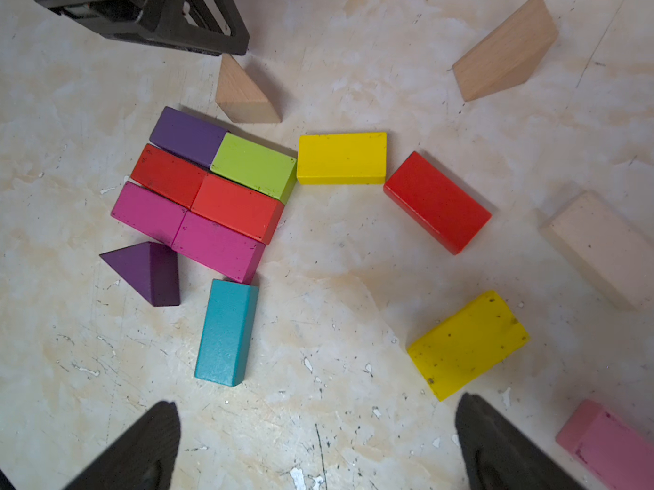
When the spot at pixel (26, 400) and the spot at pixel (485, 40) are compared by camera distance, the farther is the spot at pixel (26, 400).
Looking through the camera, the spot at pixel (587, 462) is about 16.9 centimetres away.
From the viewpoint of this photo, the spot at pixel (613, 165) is 20.2 centimetres away.
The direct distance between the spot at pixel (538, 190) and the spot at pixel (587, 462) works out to 14.1 centimetres.
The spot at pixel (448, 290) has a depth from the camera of 20.6 centimetres.
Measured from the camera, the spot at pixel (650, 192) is 19.7 centimetres away.
